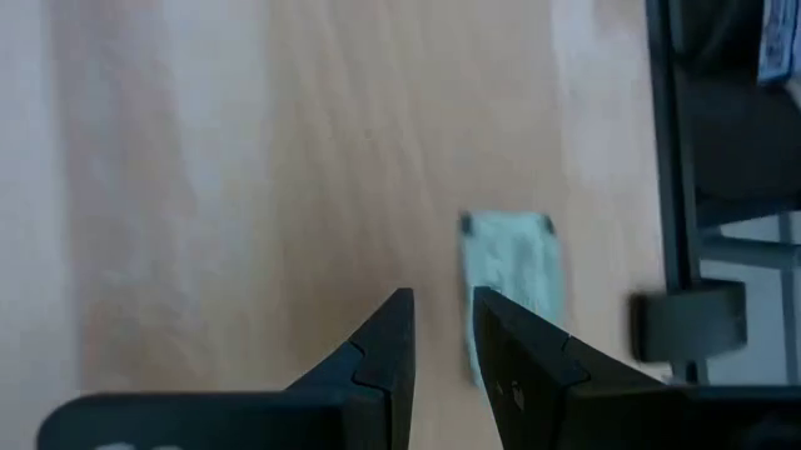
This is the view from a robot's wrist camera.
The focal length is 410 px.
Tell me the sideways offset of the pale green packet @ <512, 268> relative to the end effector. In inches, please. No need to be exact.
1 inch to the right
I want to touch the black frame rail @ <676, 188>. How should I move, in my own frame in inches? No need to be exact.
4 inches to the right, 1 inch up, 2 inches forward
